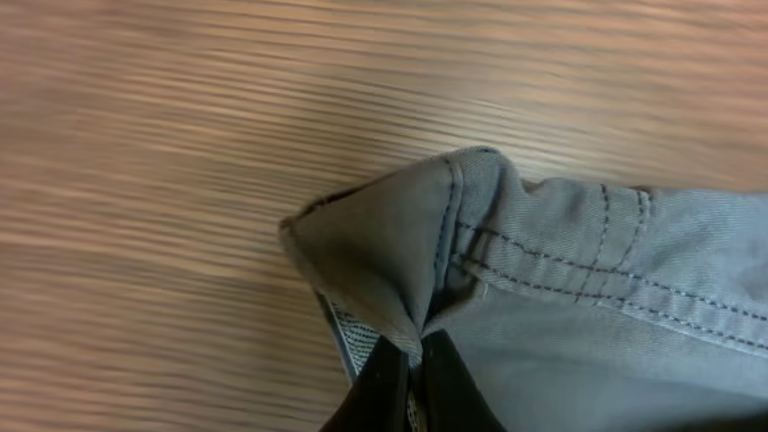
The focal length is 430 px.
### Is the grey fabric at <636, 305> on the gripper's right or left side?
Right

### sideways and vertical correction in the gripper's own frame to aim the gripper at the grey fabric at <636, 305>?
Right by 0.080m and down by 0.033m

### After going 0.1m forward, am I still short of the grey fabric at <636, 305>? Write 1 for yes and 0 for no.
0

